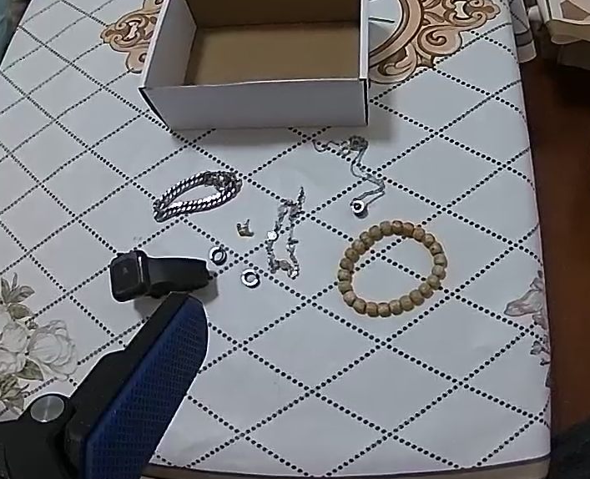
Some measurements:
Query: Estimate how far from the lens the surface at <22, 372> is.
(A) 191 mm (B) 407 mm (C) 868 mm
Result: (B) 407 mm
Query: Report the depth difference of the surface at <573, 405> with respect to the surface at <383, 28>.
(A) 181 mm (B) 263 mm (C) 124 mm (D) 381 mm
Result: (B) 263 mm
Query: Let me know the depth of the surface at <67, 91>.
(A) 335 mm (B) 230 mm (C) 488 mm
Result: (C) 488 mm
Query: is the surface at <110, 155> more distant from the lens than the surface at <585, 472>
(A) No (B) Yes
Result: (B) Yes
Query: How far does the surface at <249, 271> lie from the point of view of this shot?
(A) 402 mm (B) 285 mm (C) 565 mm (D) 795 mm
Result: (A) 402 mm
